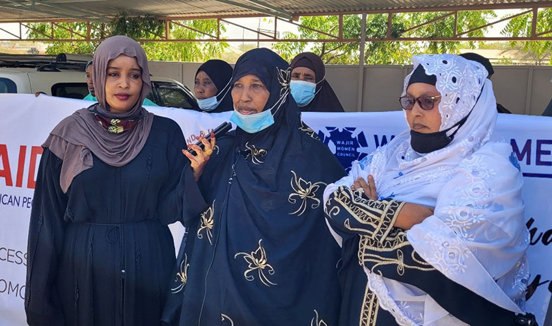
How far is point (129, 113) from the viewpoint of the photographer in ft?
7.60

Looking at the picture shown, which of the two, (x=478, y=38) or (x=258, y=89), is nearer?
(x=258, y=89)

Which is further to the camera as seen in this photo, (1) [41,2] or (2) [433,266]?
(1) [41,2]

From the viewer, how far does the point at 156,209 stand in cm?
235

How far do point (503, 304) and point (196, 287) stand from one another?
3.61 feet

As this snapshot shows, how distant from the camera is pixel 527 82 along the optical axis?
903 centimetres

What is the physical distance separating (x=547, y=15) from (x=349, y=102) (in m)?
10.5

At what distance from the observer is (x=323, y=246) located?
2047mm

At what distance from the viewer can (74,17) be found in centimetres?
1134

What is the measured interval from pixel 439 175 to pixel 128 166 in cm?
124

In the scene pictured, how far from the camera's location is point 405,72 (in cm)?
958

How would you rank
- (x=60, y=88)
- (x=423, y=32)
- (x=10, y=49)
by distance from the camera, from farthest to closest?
(x=10, y=49) → (x=423, y=32) → (x=60, y=88)

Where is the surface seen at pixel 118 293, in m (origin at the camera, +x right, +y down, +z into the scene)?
(-0.66, 0.54, 2.28)

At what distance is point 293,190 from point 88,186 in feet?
2.82

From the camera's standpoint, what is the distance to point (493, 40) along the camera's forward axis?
9594mm

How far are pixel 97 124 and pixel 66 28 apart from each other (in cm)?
1242

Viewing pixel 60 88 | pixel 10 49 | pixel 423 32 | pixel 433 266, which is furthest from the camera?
pixel 10 49

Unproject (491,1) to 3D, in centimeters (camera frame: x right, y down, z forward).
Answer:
(296, -221, 753)

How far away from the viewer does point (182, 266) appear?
2275 mm

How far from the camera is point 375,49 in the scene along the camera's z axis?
62.5ft

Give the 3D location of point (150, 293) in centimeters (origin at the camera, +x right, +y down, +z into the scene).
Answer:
(-54, 55, 234)

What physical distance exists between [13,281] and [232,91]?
215 cm

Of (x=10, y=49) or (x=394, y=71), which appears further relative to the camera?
(x=10, y=49)
